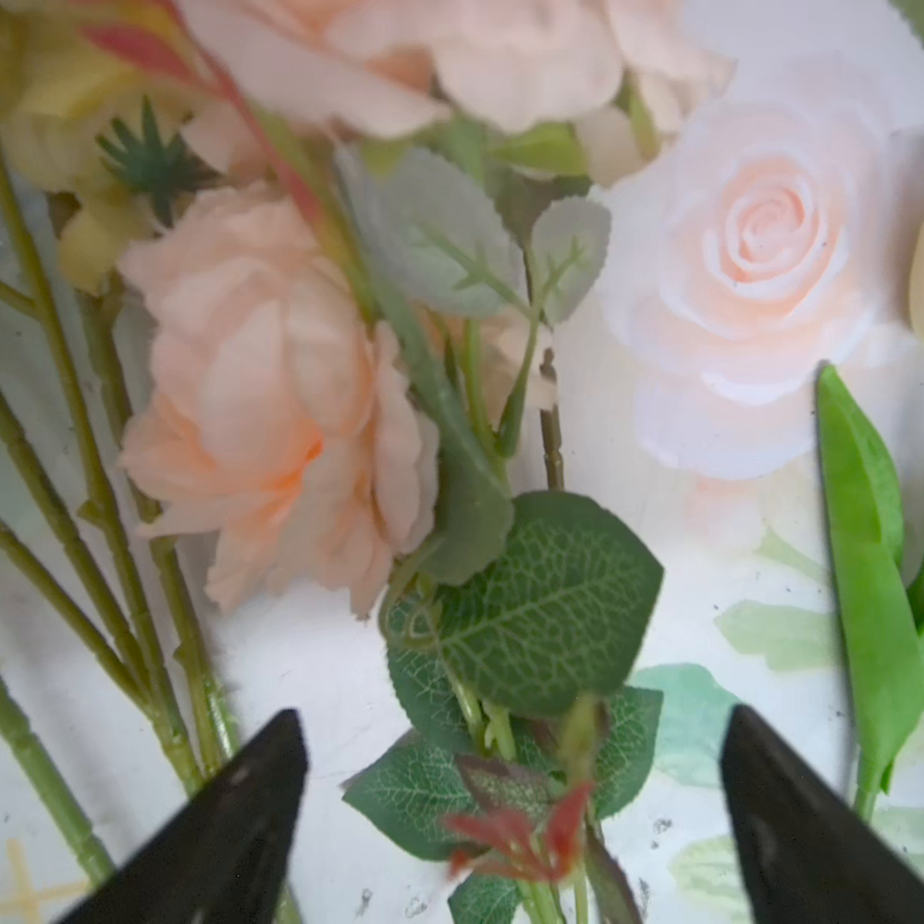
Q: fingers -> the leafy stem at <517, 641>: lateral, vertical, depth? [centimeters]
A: left 0.1 centimetres, up 3.0 centimetres, back 0.7 centimetres
